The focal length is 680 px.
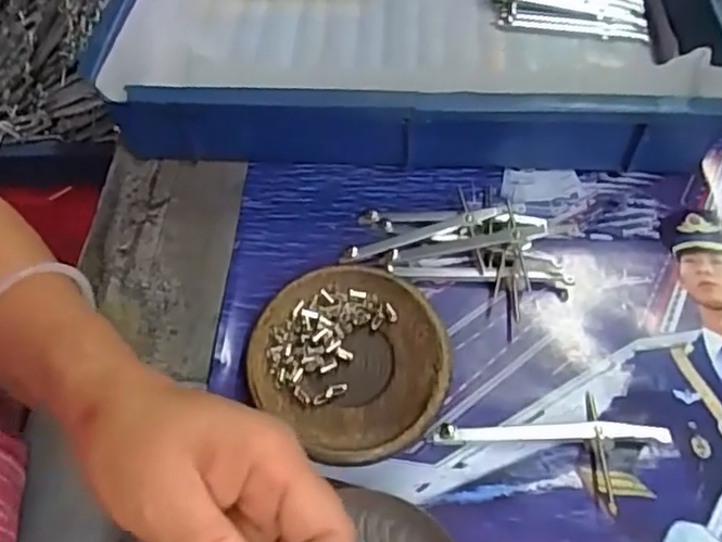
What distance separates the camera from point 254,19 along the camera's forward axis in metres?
0.55

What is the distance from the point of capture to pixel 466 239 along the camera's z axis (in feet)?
1.39

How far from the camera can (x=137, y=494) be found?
0.23 m

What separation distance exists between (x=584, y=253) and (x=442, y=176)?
108 mm

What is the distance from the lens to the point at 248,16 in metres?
0.55

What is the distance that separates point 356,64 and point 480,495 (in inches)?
13.59

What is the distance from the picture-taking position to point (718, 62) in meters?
0.38

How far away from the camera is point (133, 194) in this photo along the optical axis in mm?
473

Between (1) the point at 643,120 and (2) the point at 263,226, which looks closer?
(1) the point at 643,120

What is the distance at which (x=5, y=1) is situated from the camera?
2.267 feet

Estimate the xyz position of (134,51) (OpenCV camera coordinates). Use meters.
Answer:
(-0.156, -0.151, 0.451)

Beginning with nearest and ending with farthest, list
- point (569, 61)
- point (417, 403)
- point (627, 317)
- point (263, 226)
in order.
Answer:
point (417, 403) → point (627, 317) → point (263, 226) → point (569, 61)

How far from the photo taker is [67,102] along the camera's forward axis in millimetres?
641

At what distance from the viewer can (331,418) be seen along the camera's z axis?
37.5cm

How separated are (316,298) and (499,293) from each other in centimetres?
11.3

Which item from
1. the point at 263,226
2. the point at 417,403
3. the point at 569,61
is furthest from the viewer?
the point at 569,61

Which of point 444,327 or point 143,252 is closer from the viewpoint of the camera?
point 444,327

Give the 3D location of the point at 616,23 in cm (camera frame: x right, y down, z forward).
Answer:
(20.3, -19.7, 52.2)

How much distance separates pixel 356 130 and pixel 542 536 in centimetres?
25.2

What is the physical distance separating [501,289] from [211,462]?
230 millimetres

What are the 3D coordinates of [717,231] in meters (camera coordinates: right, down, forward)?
(0.228, -0.026, 0.434)

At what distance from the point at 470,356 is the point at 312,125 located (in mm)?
173

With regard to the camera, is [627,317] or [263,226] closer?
[627,317]
